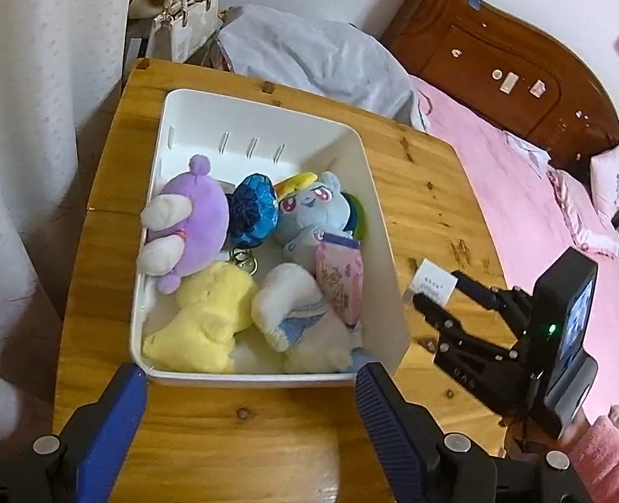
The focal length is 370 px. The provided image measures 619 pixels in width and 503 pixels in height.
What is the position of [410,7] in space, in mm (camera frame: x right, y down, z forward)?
(320, -701, 883)

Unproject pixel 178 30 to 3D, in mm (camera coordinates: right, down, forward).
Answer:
(-230, -427, 585)

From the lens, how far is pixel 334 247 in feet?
1.059

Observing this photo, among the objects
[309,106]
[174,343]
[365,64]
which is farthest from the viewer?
[365,64]

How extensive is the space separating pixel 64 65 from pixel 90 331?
0.886 ft

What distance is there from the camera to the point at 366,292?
0.377 meters

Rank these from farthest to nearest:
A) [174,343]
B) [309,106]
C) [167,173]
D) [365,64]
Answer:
[365,64] → [309,106] → [167,173] → [174,343]

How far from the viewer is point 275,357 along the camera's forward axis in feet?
1.087

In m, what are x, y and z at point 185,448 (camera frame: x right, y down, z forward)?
(-0.099, 0.164, 0.265)

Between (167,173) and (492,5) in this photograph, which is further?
(492,5)

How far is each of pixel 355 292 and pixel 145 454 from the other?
22.9 cm

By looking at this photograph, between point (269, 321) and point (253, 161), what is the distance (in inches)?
9.30

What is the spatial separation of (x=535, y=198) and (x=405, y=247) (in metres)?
0.904

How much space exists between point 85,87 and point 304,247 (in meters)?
0.391

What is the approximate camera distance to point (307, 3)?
91.5cm

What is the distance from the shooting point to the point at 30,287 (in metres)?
0.345

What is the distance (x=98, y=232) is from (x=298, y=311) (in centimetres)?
21.2

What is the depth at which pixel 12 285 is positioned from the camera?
1.020 feet

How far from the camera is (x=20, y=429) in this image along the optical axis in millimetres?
268

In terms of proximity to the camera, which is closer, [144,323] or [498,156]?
[144,323]

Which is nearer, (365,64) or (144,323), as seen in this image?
(144,323)

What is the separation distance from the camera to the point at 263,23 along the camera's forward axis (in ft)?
2.395

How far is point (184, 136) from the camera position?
408 millimetres
